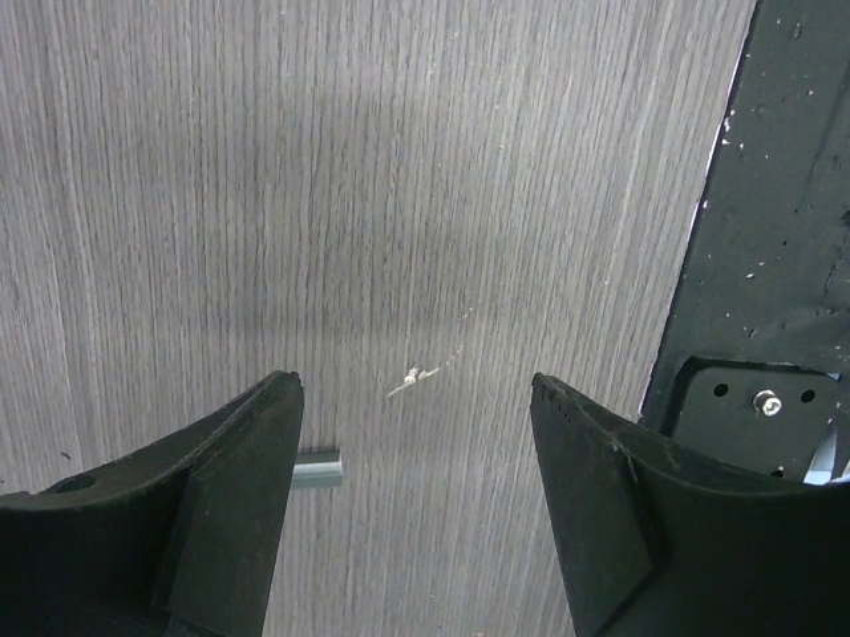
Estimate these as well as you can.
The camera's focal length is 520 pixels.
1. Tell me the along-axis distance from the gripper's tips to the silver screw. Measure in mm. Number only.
34
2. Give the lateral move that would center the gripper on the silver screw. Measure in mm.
151 to the right
